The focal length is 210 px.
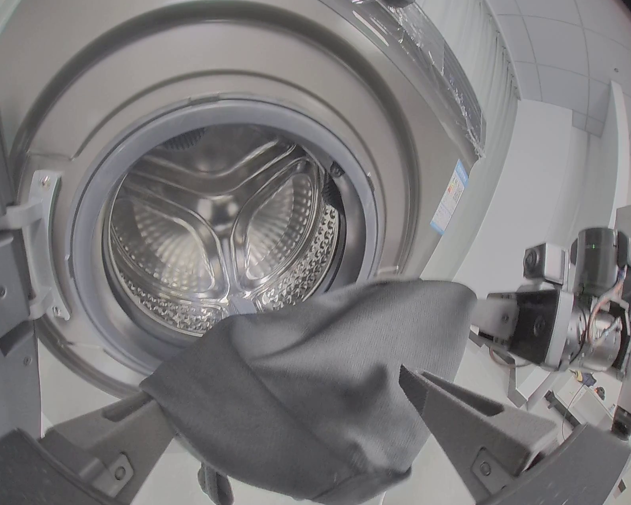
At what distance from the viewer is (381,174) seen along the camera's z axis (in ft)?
0.717

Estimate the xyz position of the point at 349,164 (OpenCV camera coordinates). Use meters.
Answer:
(0.033, -0.082, 0.185)

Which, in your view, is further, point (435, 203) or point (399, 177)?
point (435, 203)

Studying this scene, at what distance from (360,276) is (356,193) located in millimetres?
113

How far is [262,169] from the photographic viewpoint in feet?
1.403

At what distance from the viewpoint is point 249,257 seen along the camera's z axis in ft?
1.668

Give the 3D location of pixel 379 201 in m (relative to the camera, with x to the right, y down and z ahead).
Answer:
(0.074, -0.060, 0.234)

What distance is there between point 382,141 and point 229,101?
0.152 m

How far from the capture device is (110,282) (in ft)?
0.510

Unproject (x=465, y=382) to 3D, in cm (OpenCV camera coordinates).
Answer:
(98.4, 80.8, 101.2)

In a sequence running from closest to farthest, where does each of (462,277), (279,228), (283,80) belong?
(283,80) < (279,228) < (462,277)

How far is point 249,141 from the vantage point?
1.306 ft

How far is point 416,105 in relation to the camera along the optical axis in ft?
0.608

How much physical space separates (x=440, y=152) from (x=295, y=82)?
0.203m

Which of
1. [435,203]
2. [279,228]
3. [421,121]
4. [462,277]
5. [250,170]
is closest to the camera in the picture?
[421,121]

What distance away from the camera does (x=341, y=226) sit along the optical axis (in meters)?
0.302

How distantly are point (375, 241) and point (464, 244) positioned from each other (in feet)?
6.933

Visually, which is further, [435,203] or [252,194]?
[252,194]

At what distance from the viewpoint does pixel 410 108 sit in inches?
7.22

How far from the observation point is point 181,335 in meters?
0.247

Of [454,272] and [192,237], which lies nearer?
[192,237]

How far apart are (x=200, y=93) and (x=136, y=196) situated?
34.7 centimetres

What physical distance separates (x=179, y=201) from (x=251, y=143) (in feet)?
0.636
